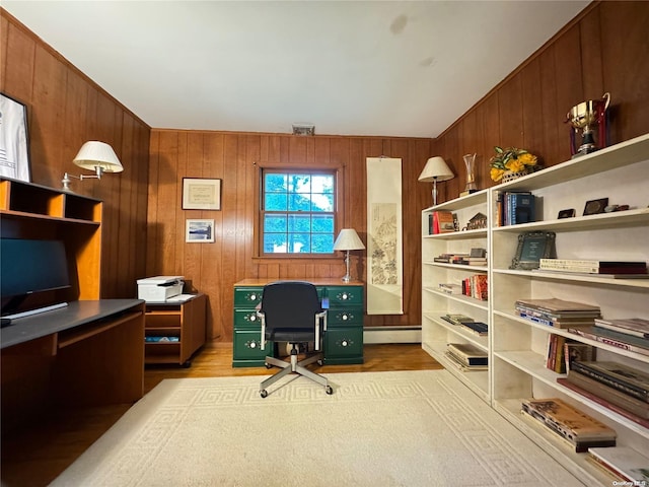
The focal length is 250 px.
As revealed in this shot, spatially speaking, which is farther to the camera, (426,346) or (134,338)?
(426,346)

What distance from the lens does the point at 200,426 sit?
1.64 meters

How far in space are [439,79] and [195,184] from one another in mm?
2746

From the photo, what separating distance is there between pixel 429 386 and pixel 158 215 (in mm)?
3341

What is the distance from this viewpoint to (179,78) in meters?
2.12

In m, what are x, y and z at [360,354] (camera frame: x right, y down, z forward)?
(0.37, 1.13, 2.59)

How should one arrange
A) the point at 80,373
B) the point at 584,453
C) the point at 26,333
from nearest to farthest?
the point at 26,333
the point at 584,453
the point at 80,373

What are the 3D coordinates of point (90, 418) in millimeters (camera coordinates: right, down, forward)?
(-1593, 1192, 1725)

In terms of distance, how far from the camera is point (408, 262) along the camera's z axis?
3.21 meters

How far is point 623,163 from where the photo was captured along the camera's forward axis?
51.3 inches

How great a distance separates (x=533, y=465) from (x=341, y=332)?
1.57m

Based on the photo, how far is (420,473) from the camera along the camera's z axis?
1.30m

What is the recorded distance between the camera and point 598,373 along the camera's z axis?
1.29 meters

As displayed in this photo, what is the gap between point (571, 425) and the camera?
141 cm

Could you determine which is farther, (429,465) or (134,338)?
(134,338)

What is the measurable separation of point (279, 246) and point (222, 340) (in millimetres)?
1293

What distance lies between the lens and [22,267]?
1.44 m

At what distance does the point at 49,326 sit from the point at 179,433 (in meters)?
0.96

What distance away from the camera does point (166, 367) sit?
2455 millimetres

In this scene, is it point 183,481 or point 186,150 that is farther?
point 186,150

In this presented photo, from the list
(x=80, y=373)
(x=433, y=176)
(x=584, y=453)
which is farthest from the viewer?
(x=433, y=176)

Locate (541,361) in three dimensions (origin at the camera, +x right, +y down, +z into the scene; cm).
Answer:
(145, 79, 170)

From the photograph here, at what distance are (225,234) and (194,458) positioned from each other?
2.16 metres
